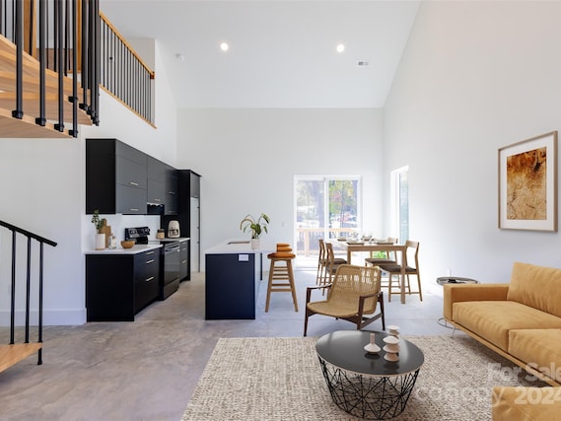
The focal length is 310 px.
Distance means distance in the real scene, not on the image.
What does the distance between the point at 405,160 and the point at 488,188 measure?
7.99ft

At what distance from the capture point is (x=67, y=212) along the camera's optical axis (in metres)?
3.73

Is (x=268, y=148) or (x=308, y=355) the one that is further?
(x=268, y=148)

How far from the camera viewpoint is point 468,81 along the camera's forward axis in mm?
4194

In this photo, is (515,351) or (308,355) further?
(308,355)

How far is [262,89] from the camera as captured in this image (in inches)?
268

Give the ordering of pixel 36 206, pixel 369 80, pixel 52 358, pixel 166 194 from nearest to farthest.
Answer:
pixel 52 358 → pixel 36 206 → pixel 166 194 → pixel 369 80

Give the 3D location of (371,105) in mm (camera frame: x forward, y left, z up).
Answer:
(7260, -2094, 2421)

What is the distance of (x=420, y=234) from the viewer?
18.5 ft

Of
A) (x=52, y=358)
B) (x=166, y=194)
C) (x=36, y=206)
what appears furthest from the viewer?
(x=166, y=194)

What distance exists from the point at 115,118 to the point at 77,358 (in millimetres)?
3126

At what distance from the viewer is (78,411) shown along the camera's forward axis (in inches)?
83.8

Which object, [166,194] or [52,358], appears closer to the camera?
[52,358]

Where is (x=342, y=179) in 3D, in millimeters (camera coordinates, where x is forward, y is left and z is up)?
(7474, -1477, 732)

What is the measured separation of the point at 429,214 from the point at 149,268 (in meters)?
4.53

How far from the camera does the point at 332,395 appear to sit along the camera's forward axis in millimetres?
2214

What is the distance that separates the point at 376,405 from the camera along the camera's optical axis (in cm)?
217

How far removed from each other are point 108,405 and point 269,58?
19.7 feet

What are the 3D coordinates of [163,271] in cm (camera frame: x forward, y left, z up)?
(483, 183, -95)

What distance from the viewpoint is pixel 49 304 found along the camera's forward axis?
3.76m

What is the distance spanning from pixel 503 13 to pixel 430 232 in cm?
311

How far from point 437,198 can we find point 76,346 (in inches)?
205

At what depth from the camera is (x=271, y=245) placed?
4944 mm
